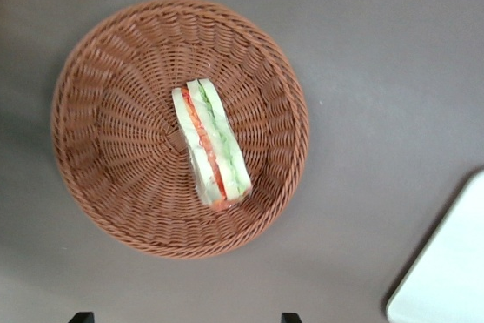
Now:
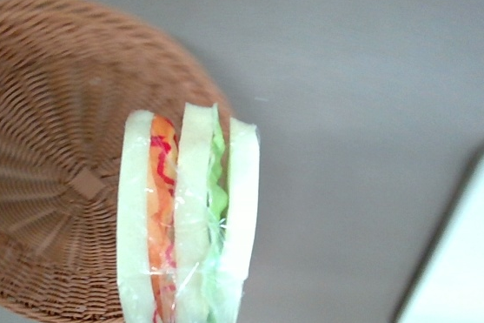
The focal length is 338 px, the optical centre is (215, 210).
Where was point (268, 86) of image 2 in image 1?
[329, 94]
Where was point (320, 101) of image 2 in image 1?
[363, 112]
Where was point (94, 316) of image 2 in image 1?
[160, 243]
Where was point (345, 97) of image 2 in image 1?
[381, 113]
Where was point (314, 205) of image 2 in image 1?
[342, 191]
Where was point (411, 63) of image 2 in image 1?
[432, 98]
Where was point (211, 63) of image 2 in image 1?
[293, 70]
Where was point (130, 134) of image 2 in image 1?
moved
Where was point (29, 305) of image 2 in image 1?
[113, 224]
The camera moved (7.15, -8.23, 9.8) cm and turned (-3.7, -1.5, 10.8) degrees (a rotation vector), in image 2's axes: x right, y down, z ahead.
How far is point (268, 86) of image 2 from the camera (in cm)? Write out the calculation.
Match in image 1: (329, 94)
Lens distortion: small
Without the rotation = (329, 94) rotated by (3.7, 1.5, -10.8) degrees = (315, 47)
Shift in x = 315 - 268 = 47 px
Pixels from centre = 315 - 215 = 100 px
Depth = (focal length * move right - pixels from centre * move ahead) / shift = (338 * 7.15 - 100 * 9.8) / 47 = (2416.7 - 980) / 47 = 1436.7 / 47 = 30.6 cm
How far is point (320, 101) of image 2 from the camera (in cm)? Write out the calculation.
Match in image 1: (363, 112)
Lens distortion: small
Without the rotation = (363, 112) rotated by (3.7, 1.5, -10.8) degrees = (353, 59)
Shift in y = 59 - 101 = -42 px
Pixels from centre = 59 - 210 = -151 px
Depth = (focal length * move down - pixels from centre * move ahead) / shift = (338 * (-8.23) - (-151) * 9.8) / (-42) = (-2781.74 - (-1479.8)) / (-42) = -1301.94 / (-42) = 31.0 cm
